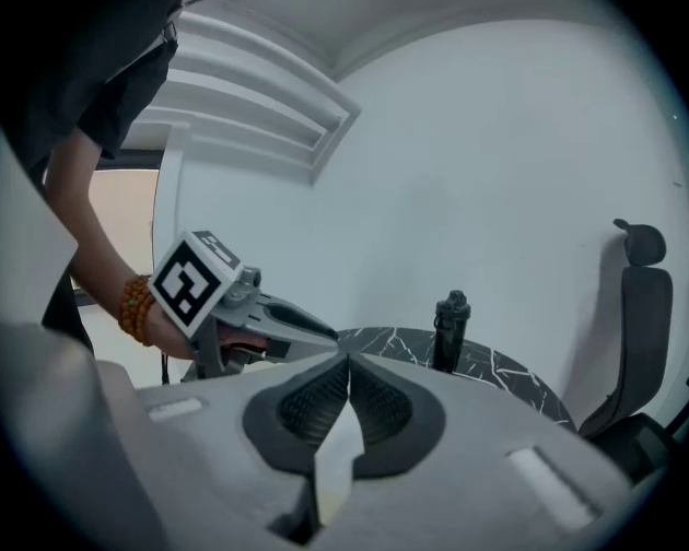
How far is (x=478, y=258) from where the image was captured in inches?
23.18

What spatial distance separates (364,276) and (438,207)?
21.93 inches

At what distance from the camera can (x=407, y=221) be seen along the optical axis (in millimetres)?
789

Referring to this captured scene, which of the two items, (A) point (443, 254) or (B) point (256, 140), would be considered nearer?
(A) point (443, 254)

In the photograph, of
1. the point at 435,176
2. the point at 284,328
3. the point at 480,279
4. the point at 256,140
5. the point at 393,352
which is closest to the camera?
the point at 284,328

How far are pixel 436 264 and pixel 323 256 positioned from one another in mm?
802

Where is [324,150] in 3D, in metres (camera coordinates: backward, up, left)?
(-1.138, 1.010, 0.164)

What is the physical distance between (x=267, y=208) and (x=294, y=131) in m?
0.719

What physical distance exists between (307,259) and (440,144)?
1.127m

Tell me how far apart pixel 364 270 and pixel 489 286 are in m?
0.661

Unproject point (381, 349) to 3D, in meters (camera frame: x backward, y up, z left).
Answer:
(-0.536, -0.255, -0.126)

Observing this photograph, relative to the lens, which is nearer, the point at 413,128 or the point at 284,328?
the point at 284,328

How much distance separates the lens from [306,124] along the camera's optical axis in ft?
3.299

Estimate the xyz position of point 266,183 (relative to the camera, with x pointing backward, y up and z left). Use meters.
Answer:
(-1.004, 0.646, 0.548)

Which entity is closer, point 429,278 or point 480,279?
point 480,279

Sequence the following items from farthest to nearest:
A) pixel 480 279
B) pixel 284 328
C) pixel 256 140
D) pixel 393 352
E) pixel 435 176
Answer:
pixel 256 140
pixel 435 176
pixel 480 279
pixel 393 352
pixel 284 328

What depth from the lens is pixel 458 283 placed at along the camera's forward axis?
2.146 ft

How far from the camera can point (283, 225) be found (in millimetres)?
1121

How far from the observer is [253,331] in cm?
14.0

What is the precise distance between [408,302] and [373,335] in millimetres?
309

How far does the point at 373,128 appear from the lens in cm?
82.7

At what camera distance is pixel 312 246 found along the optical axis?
1.305m

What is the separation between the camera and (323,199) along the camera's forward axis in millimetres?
1190
